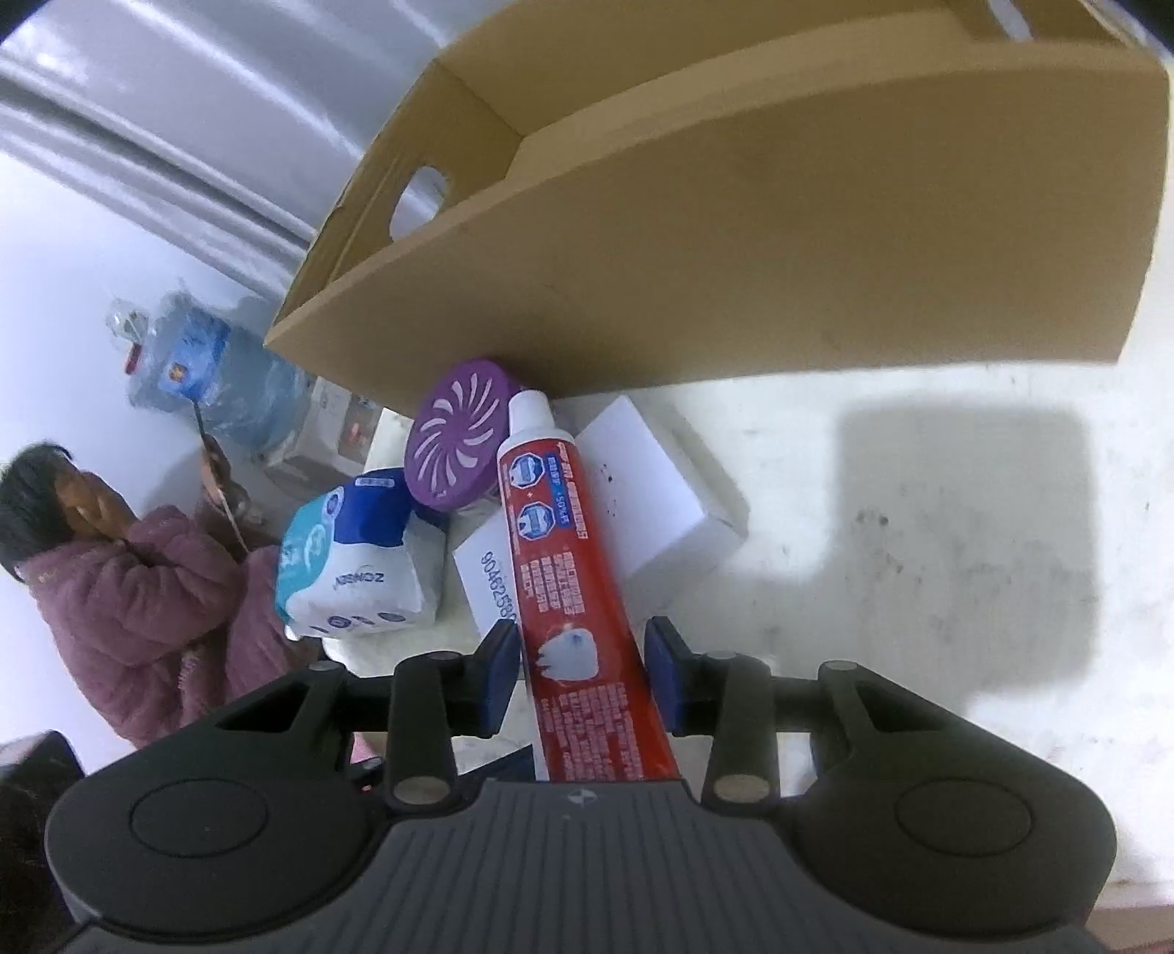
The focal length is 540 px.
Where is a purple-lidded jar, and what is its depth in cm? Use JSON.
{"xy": [458, 432], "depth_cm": 20.6}
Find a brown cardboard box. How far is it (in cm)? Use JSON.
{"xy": [687, 190], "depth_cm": 10.5}
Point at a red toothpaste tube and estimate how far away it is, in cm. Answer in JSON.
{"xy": [601, 730], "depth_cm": 11.7}
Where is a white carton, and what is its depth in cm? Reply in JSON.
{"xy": [666, 531], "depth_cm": 16.4}
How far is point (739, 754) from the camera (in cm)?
6.6
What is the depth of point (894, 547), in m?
0.148
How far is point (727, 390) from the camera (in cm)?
19.5
